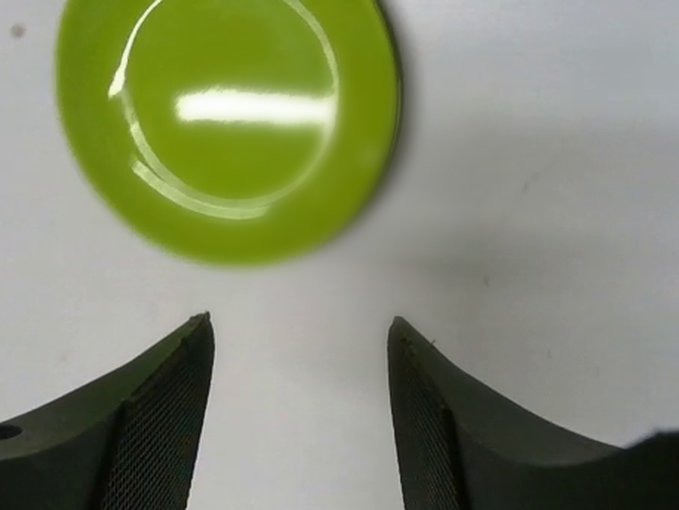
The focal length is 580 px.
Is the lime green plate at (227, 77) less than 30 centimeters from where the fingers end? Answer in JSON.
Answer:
{"result": true}
